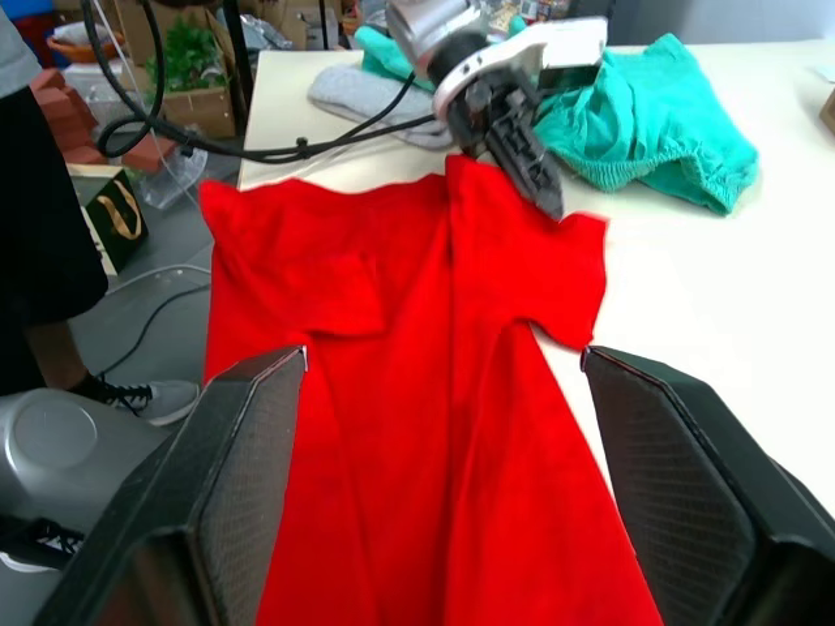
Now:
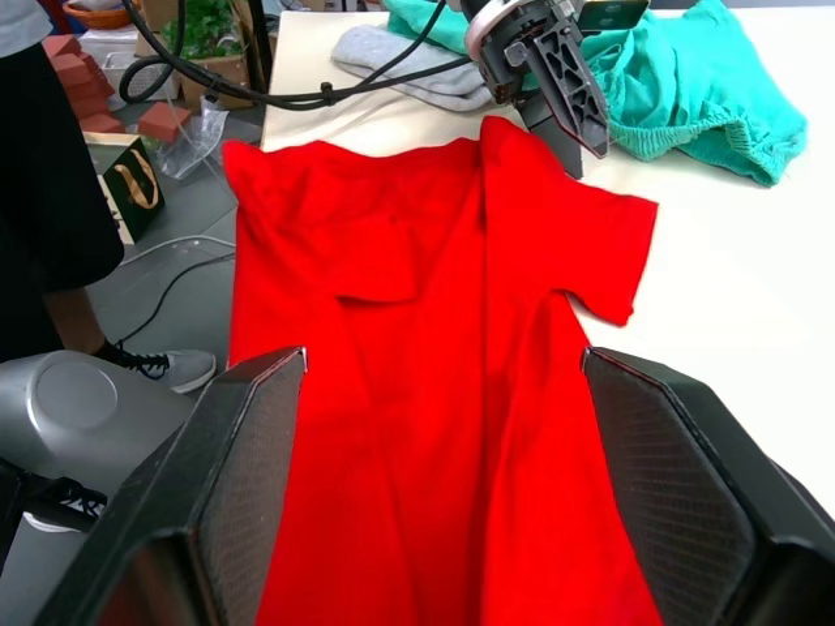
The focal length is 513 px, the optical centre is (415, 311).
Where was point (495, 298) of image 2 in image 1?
[460, 329]
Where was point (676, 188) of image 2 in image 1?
[636, 217]
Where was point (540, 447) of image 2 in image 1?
[502, 474]
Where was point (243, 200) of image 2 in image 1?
[219, 238]
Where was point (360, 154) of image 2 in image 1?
[333, 191]
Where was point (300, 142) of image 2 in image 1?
[275, 181]
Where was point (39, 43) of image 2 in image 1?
[28, 86]
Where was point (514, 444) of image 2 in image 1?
[477, 471]
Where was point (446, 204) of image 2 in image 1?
[416, 238]
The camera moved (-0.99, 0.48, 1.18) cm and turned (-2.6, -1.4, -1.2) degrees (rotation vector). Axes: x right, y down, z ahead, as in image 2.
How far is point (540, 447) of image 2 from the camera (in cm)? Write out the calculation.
In image 1: (502, 474)
Lens distortion: small
Corrected for the turn = (502, 474) rotated by (2.6, 1.4, 1.2) degrees = (511, 451)
Disparity in x = 511 − 540 = -29 px
Pixels from centre = 511 − 415 = 96 px
Depth = (focal length × move right − pixels from centre × move ahead) / disparity = (513 × (-0.99) − 96 × 1.18) / (-29) = (-507.87 − 113.28) / (-29) = -621.15 / (-29) = 21.4 cm
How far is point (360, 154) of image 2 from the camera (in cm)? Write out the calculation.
In image 1: (333, 191)
Lens distortion: small
Corrected for the turn = (333, 191) rotated by (2.6, 1.4, 1.2) degrees = (348, 165)
Disparity in x = 348 − 360 = -12 px
Pixels from centre = 348 − 415 = -67 px
Depth = (focal length × move right − pixels from centre × move ahead) / disparity = (513 × (-0.99) − (-67) × 1.18) / (-12) = (-507.87 − (-79.06)) / (-12) = -428.81 / (-12) = 35.7 cm
